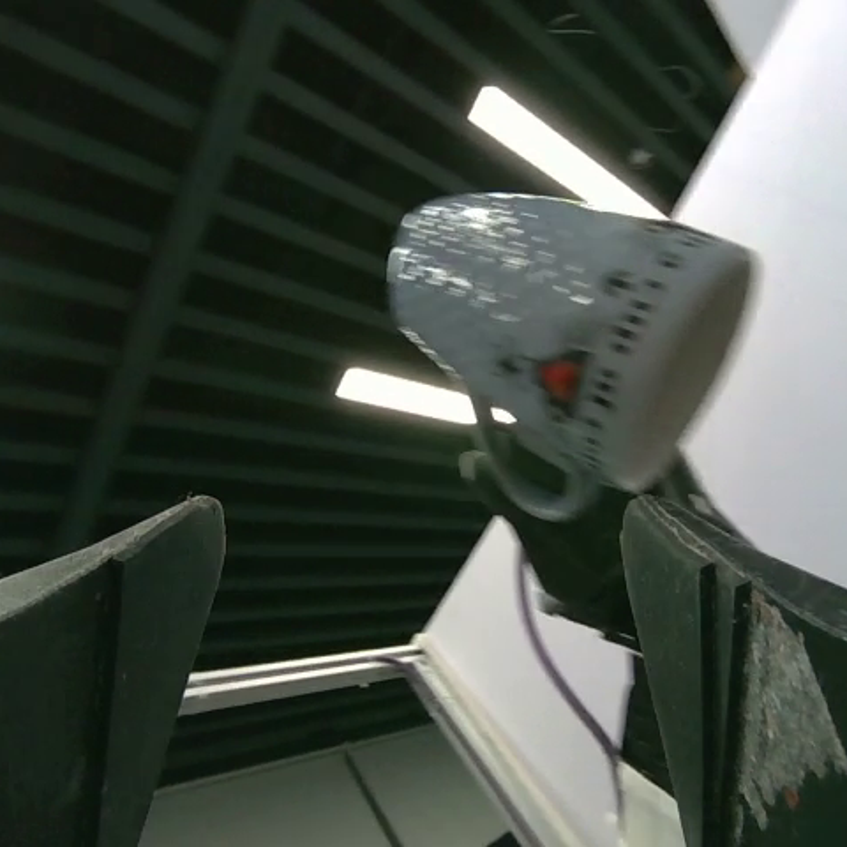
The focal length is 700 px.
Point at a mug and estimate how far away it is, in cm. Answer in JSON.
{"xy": [579, 318], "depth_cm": 16.2}
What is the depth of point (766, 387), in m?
0.715
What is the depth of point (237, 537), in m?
2.423
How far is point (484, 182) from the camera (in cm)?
225.1
